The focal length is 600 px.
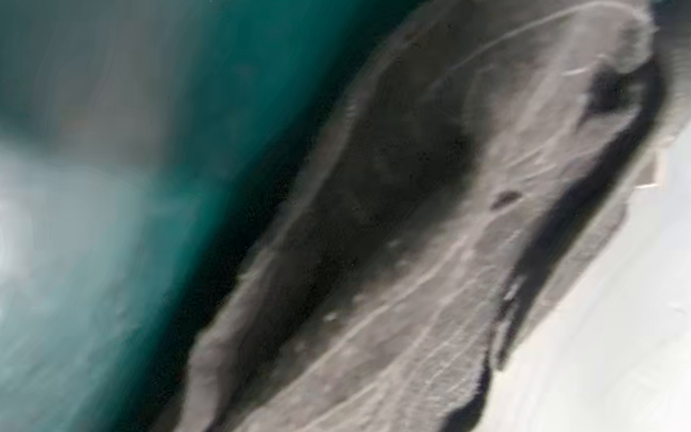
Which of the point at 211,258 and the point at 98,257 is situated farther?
the point at 211,258

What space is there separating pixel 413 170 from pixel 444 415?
0.398 feet

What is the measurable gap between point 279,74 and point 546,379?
2.438 feet

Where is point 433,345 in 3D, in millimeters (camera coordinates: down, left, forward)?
(30, -19, 167)

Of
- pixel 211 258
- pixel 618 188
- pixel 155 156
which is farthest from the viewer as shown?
pixel 618 188

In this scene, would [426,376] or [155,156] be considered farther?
[426,376]

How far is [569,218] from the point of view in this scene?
18.4cm

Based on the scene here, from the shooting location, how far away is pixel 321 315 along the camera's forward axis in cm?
11.4

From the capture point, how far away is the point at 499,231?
155 millimetres

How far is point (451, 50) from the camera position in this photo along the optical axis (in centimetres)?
11.0

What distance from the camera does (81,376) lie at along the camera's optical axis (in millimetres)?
103

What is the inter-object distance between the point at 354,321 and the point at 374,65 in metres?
0.042

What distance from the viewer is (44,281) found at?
3.19 inches

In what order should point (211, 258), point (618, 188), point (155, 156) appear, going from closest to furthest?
1. point (155, 156)
2. point (211, 258)
3. point (618, 188)

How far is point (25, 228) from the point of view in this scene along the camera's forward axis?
0.072m

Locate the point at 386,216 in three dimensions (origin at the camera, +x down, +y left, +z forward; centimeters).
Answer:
(0.0, -0.6, 11.7)

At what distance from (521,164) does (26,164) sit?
97mm

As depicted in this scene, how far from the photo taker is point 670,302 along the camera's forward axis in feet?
2.487

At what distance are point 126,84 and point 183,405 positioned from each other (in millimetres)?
63

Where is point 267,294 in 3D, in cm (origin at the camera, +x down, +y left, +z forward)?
(1.4, 1.5, 11.7)

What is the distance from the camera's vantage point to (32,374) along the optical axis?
0.298 feet

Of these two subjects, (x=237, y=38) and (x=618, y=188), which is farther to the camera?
(x=618, y=188)

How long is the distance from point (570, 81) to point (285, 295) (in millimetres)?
63
